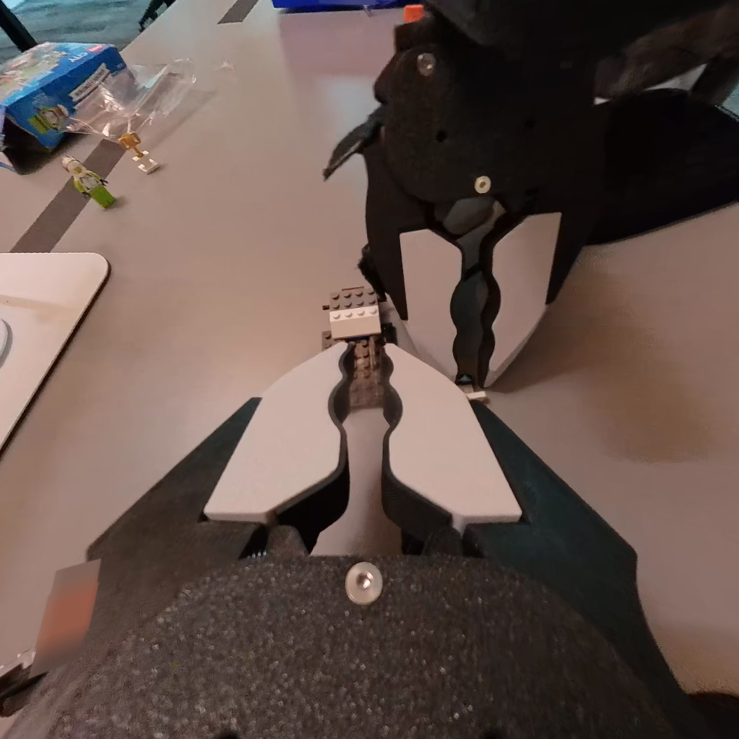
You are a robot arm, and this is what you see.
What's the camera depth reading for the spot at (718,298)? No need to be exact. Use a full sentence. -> The camera is separated from the spot at (718,298) by 8 inches.
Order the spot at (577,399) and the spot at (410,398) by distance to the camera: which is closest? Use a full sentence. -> Looking at the spot at (577,399) and the spot at (410,398), what sits nearer the lens is the spot at (410,398).
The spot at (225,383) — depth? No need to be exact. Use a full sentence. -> From where the picture was taken, the spot at (225,383) is about 8 inches away.
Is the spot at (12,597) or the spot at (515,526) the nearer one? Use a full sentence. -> Between the spot at (12,597) and the spot at (515,526), the one more in the foreground is the spot at (515,526).
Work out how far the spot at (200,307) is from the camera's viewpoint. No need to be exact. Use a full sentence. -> From the lens, the spot at (200,307) is about 9 inches away.
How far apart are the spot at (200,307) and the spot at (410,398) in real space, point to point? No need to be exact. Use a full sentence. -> Between the spot at (200,307) and the spot at (410,398), the distance is 8 inches.
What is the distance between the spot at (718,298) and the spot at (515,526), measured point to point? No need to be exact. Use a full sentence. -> distance from the spot at (718,298) to the spot at (515,526) is roughly 9 inches
